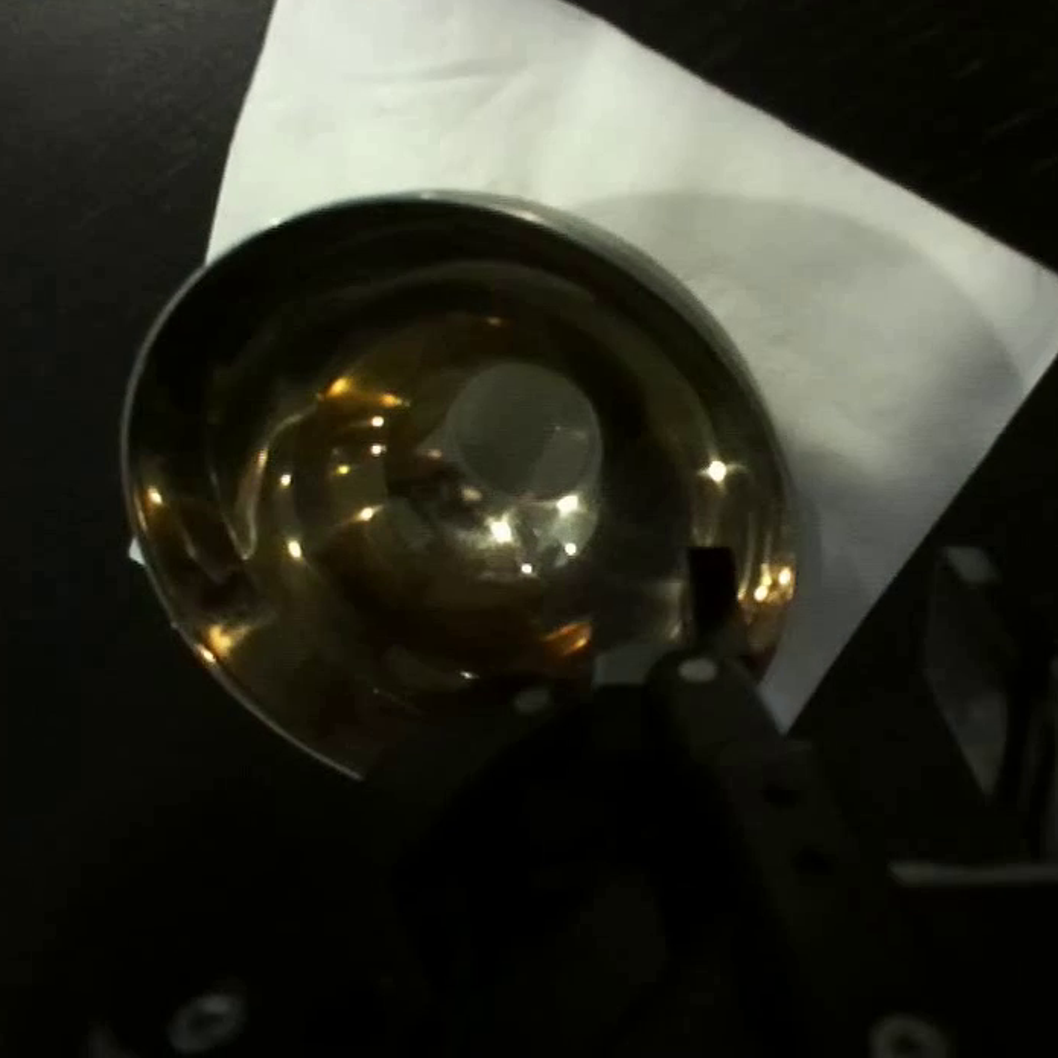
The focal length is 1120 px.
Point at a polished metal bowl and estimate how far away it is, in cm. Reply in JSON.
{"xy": [451, 431], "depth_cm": 22.6}
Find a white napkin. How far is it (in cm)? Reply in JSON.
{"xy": [443, 81], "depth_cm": 21.8}
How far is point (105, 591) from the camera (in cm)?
29.5
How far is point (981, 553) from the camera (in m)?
0.243
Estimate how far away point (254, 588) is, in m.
0.215
